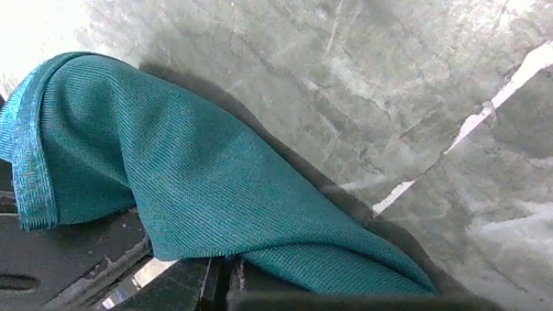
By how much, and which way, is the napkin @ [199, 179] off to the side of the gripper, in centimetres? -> left 0.8
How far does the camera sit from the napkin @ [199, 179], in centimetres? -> 11.4
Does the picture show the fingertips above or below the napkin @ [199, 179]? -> below
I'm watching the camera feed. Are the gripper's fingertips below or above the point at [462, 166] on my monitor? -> below
